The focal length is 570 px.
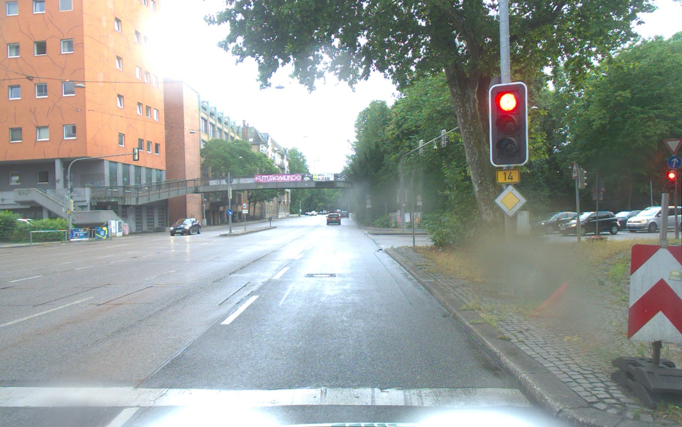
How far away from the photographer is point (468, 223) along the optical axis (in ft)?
74.7

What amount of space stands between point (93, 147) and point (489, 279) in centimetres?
5300

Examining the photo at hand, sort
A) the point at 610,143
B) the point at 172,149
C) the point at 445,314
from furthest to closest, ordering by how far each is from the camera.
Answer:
the point at 172,149
the point at 610,143
the point at 445,314

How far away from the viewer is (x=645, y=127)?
176 ft

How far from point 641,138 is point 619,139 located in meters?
2.06

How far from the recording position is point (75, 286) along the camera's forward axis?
1300 centimetres

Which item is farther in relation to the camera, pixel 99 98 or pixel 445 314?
pixel 99 98

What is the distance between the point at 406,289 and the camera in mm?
11549

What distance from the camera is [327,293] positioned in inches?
439

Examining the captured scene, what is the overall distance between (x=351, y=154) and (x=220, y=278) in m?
57.9

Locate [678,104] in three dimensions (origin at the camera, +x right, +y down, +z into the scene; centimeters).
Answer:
(3123, -945, 5401)

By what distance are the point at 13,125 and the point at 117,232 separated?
14980mm

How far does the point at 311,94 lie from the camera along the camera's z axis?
2576 cm

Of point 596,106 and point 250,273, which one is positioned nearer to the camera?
point 250,273

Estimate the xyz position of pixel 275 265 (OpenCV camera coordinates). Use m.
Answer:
(-2.14, 1.61, 17.33)

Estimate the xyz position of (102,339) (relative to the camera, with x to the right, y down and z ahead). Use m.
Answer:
(-3.01, 1.52, 7.08)

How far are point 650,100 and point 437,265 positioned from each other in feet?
168

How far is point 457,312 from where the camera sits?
864cm

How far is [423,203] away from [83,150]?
32.9 meters

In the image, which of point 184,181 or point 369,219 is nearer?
point 369,219

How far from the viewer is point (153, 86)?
69594 millimetres

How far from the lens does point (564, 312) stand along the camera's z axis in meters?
8.05

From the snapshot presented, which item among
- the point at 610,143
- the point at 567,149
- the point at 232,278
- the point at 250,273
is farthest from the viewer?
the point at 567,149
